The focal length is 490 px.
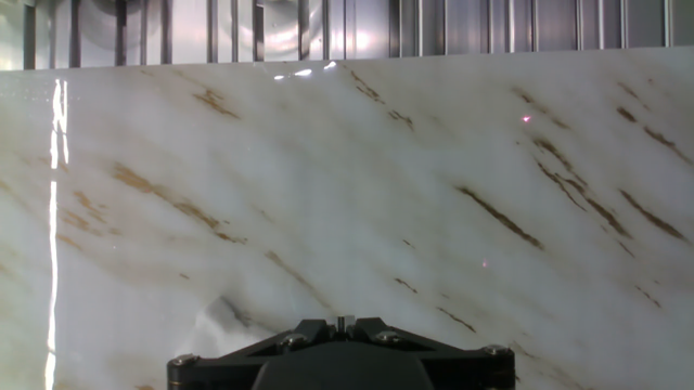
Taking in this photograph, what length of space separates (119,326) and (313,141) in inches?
9.08

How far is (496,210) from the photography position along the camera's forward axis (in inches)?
16.88

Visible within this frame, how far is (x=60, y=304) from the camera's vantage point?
42.2 cm

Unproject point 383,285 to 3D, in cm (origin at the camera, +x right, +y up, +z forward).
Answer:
(2.9, -8.3, 42.6)

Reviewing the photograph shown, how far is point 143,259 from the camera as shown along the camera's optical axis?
1.393ft

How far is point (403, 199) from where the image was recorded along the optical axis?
0.43m

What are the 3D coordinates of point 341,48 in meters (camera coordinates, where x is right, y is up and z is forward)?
(-0.008, 0.126, 0.434)

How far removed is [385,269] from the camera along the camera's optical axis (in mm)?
427

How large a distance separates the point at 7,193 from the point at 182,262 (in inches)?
6.41

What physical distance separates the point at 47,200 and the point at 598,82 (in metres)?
0.49

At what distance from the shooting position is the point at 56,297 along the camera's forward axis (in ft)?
1.39

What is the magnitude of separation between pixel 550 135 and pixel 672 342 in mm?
209

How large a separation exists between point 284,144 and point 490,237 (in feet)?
0.65

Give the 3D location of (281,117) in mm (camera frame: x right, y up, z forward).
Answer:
(-60, 64, 429)

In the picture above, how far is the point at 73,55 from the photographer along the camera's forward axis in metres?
0.43

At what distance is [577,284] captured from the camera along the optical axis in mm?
427

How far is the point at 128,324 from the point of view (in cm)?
42.3

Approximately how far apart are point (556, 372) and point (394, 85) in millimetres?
286
